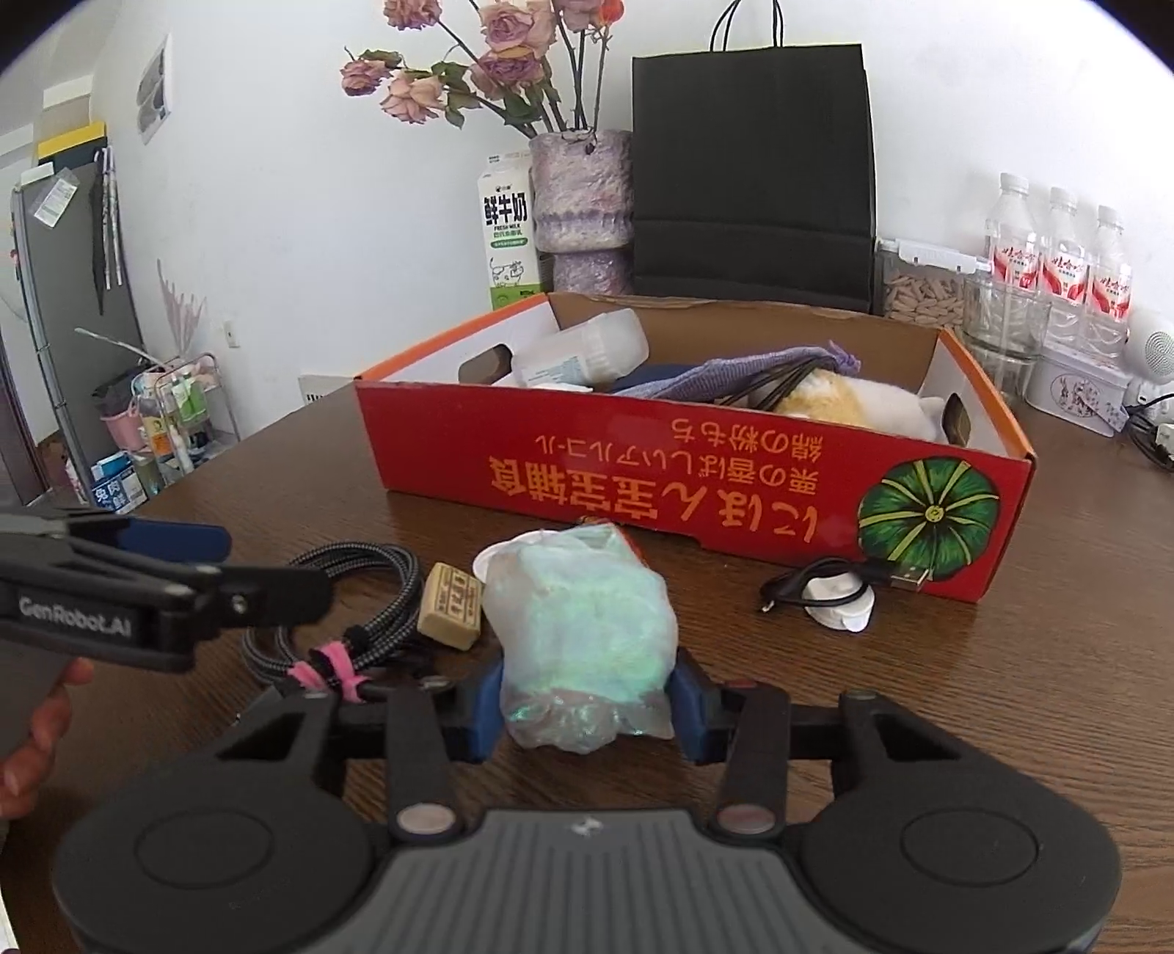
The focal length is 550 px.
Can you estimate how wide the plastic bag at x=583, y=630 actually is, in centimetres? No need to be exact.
Looks like 4cm.
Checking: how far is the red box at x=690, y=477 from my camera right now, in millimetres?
That's 222mm.
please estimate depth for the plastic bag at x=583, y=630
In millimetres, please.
Estimated at 118mm.
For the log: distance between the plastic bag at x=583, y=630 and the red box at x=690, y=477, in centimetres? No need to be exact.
I get 12cm.
